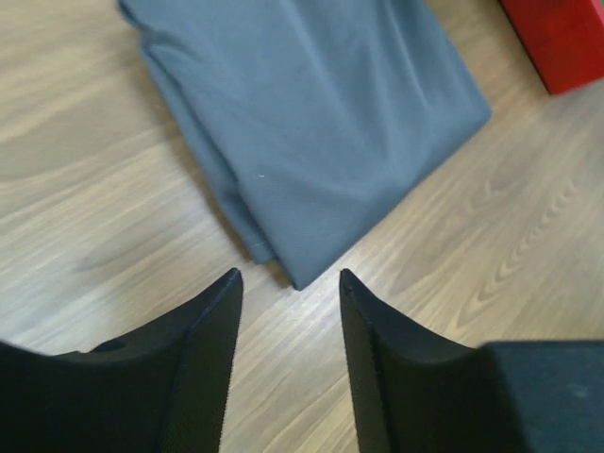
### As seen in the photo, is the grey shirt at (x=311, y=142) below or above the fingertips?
The grey shirt at (x=311, y=142) appears above the fingertips in the photo.

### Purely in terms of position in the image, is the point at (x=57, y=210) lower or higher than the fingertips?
The point at (x=57, y=210) is higher in the image.

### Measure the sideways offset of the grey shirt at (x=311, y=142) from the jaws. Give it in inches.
Measured left/right from the fingertips, the grey shirt at (x=311, y=142) sits 0.5 inches to the right.

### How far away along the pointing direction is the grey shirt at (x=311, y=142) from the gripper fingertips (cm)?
The axial distance from the jaws to the grey shirt at (x=311, y=142) is 12.3 centimeters.

